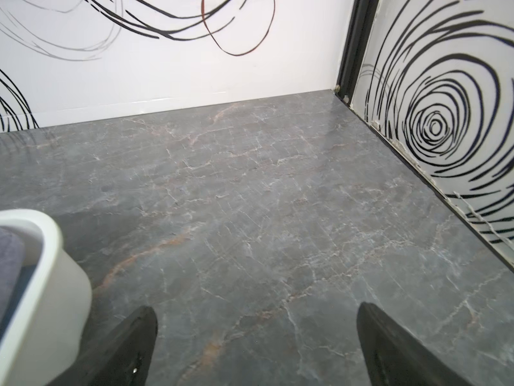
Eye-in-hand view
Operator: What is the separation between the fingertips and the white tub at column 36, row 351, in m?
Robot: around 0.120 m
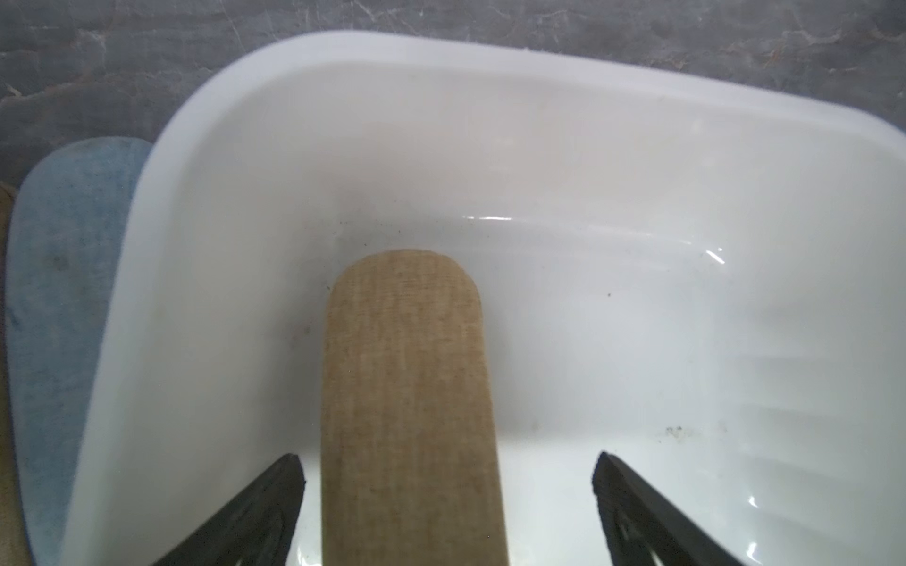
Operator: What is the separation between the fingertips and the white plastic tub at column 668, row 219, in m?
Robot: around 0.141 m
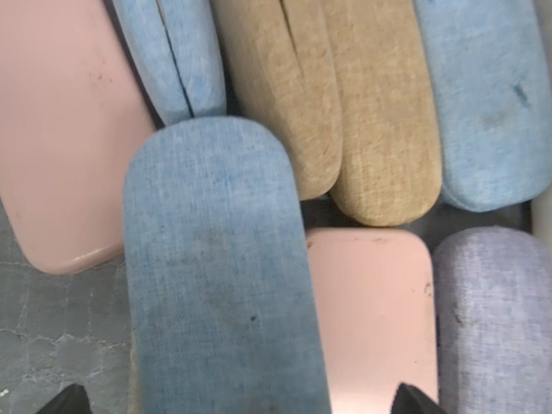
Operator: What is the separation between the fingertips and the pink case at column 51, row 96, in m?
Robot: around 0.131 m
